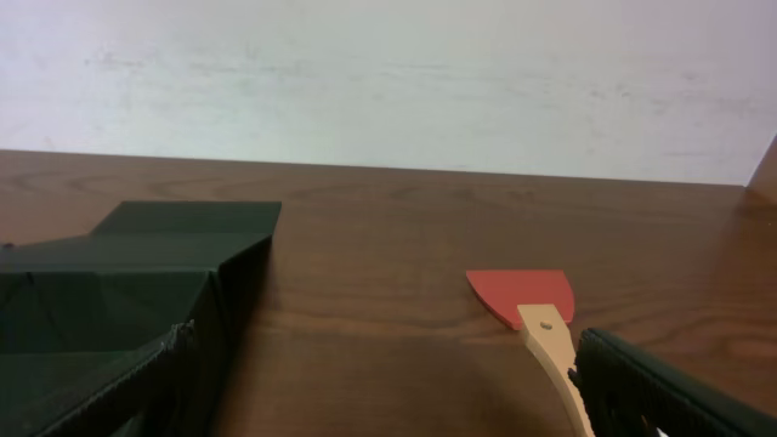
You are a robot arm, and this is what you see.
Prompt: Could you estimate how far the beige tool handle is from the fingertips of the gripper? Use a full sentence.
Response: The beige tool handle sits 25.6 centimeters from the gripper's fingertips.

